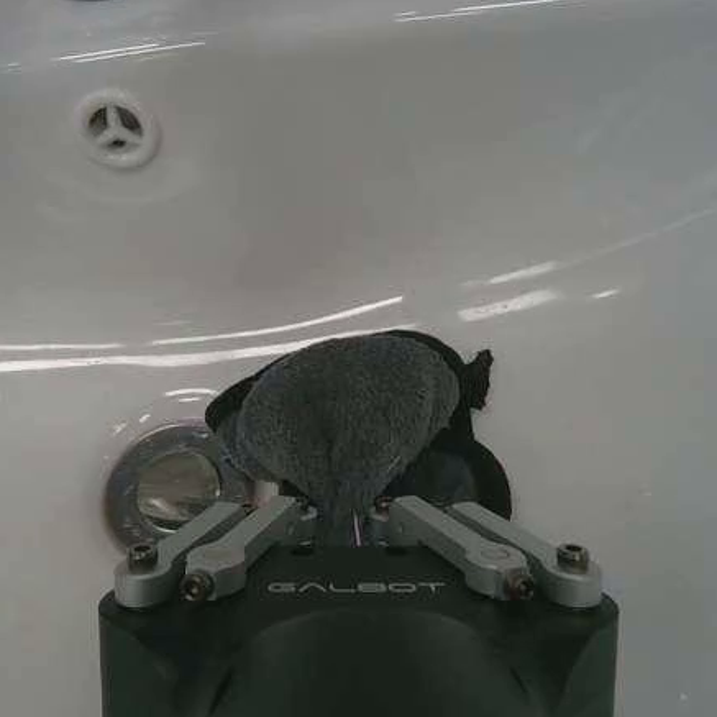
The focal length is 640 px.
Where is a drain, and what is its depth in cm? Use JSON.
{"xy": [118, 132], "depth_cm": 21.3}
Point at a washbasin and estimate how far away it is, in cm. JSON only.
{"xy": [552, 158], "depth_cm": 23.4}
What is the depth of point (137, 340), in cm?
27.5
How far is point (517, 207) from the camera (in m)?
0.245
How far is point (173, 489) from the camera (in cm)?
24.0
